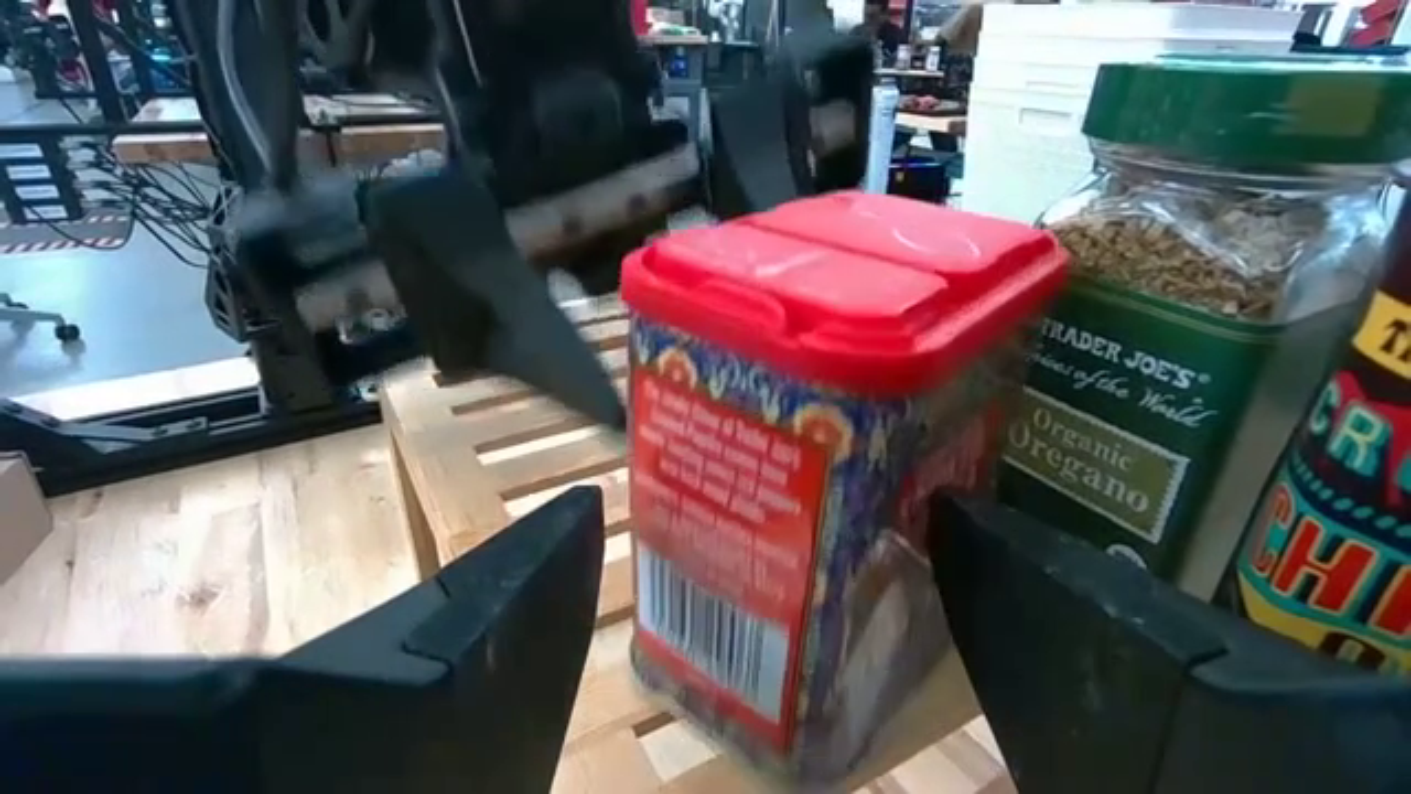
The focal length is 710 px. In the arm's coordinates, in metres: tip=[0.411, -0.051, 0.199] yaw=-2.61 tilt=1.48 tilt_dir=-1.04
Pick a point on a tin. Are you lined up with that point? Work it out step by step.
Tin: at (827, 442)
Where the gripper would land, going straight down: (771, 518)
Offset right in the picture ≈ 0.004 m
Offset up in the picture ≈ -0.017 m, ignoring height (the point only appears above the landing spot because of the viewpoint)
Picture right, in the arm's axes = (cos(yaw), sin(yaw)) = (cos(-2.61), sin(-2.61)) = (-0.862, -0.507)
Picture up, in the arm's axes = (-sin(yaw), cos(yaw)) = (0.507, -0.862)
Move = offset right × picture right + offset up × picture up = 0.004 × (-0.862, -0.507) + (-0.017) × (0.507, -0.862) = (-0.012, 0.013) m
Goal = tip + move = (0.411, -0.051) + (-0.012, 0.013) = (0.399, -0.038) m
Length of the move = √((-0.012)² + 0.013²) = 0.018 m
Lined up (within 0.02 m)? 0.018 < 0.02, so yes
